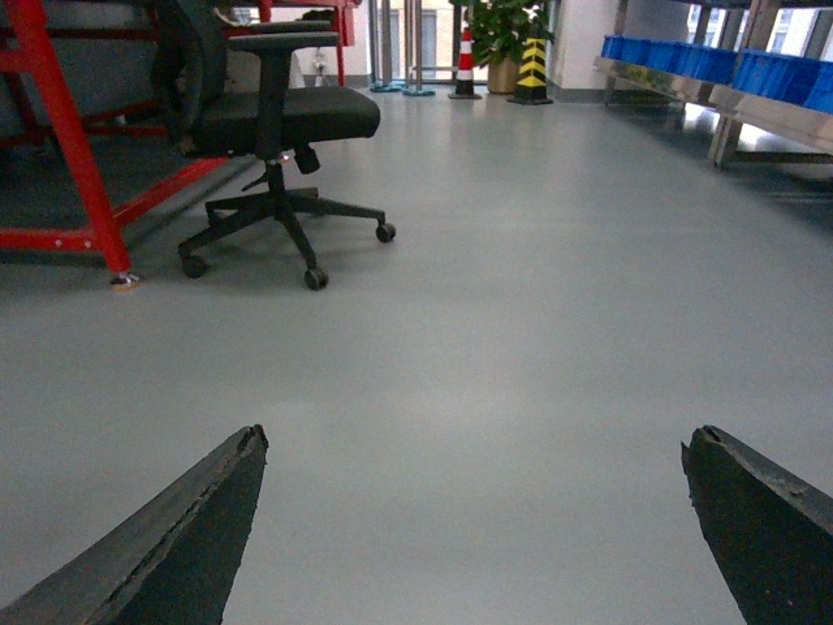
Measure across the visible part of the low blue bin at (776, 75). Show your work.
Real size ~ 15.1 cm
Opposite edges: (771, 98), (781, 55)
Apparent size = sqrt((781 - 771)**2 + (98 - 55)**2) = 44 px
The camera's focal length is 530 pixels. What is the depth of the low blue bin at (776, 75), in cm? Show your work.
Distance = focal length * real size / apparent size = 530 * 15.1 / 44 = 181.9 cm
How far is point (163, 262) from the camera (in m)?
1.564
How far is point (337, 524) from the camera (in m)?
0.777
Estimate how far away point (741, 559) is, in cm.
8.4
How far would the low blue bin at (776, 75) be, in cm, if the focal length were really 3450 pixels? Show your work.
Distance = focal length * real size / apparent size = 3450 * 15.1 / 44 = 1184.0 cm
